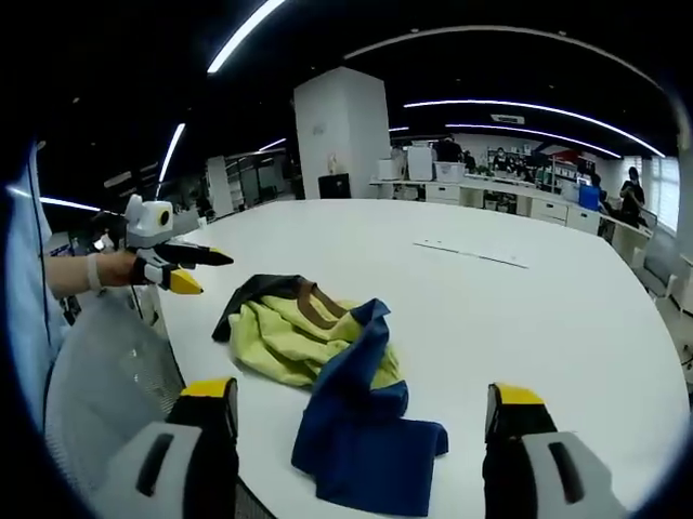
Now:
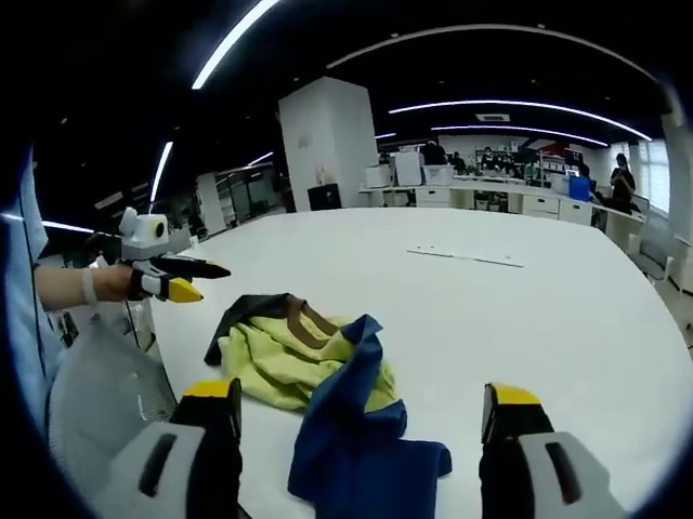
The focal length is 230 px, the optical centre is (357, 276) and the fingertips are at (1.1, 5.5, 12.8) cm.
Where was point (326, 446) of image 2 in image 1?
[330, 421]
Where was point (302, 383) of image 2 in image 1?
[311, 360]
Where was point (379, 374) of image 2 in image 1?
[384, 355]
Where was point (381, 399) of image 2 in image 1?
[385, 379]
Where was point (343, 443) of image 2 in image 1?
[348, 418]
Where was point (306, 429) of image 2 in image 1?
[313, 405]
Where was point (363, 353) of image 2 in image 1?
[371, 334]
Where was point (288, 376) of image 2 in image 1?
[297, 353]
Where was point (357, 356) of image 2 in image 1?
[366, 336]
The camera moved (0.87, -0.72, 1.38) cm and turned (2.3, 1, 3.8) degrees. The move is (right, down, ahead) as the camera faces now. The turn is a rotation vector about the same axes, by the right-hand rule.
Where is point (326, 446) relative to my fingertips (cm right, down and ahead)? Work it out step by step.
Match in image 1: (330, 421)
Lens distortion: too large to triangulate
Estimated depth ≈ 14.3 cm
Right of the camera ≈ -2.4 cm
Down from the camera ≈ 13.3 cm
Offset = (right, down, depth) - fingertips = (-2.4, 13.3, 14.3) - (1.1, 5.5, 12.8) = (-3.5, 7.8, 1.5) cm
Between the fingers? no
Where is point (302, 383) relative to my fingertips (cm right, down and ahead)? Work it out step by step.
Match in image 1: (311, 360)
Lens distortion: too large to triangulate
Estimated depth ≈ 20.7 cm
Right of the camera ≈ -5.5 cm
Down from the camera ≈ 10.7 cm
Offset = (right, down, depth) - fingertips = (-5.5, 10.7, 20.7) - (1.1, 5.5, 12.8) = (-6.6, 5.2, 7.9) cm
Between the fingers? no
